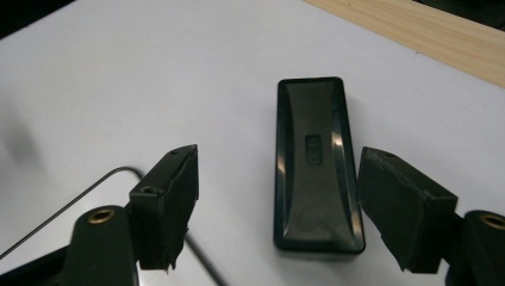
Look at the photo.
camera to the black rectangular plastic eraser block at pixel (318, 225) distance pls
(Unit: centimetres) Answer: Maybe 14.6 centimetres.
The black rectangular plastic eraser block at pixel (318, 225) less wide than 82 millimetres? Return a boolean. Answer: true
